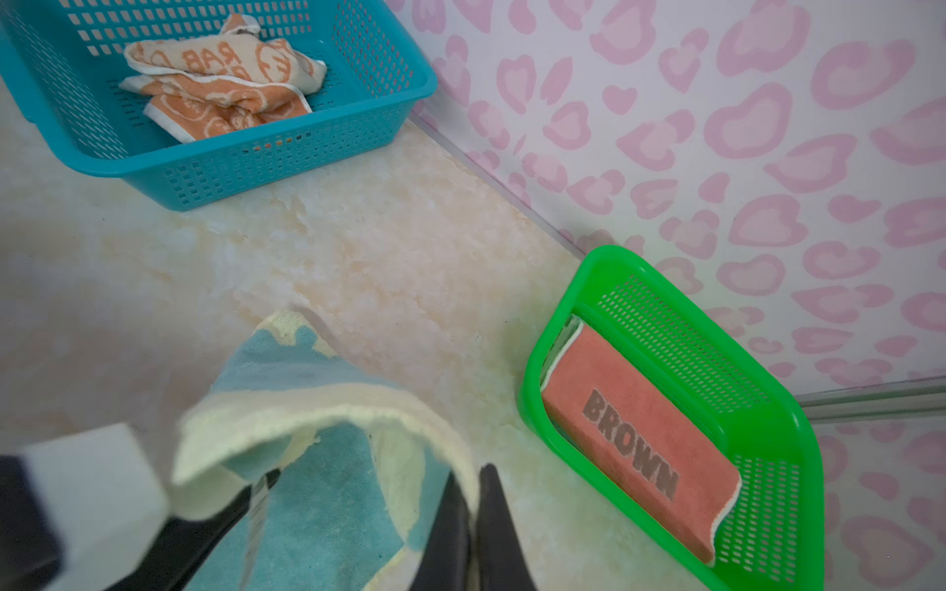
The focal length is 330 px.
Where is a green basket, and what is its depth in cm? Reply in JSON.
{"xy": [697, 366], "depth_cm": 46.2}
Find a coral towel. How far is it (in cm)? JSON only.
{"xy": [616, 415], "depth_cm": 39.8}
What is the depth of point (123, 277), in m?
0.311
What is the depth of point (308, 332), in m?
0.338
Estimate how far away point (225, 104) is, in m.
0.378
